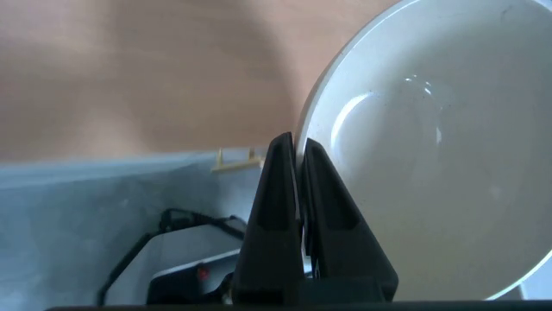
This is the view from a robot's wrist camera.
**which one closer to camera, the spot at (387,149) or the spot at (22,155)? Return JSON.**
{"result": "spot at (22,155)"}

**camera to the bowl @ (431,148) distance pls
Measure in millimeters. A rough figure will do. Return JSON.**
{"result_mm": 185}

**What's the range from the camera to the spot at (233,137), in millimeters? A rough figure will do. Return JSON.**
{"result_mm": 190}

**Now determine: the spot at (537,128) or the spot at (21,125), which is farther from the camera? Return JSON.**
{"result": "spot at (537,128)"}

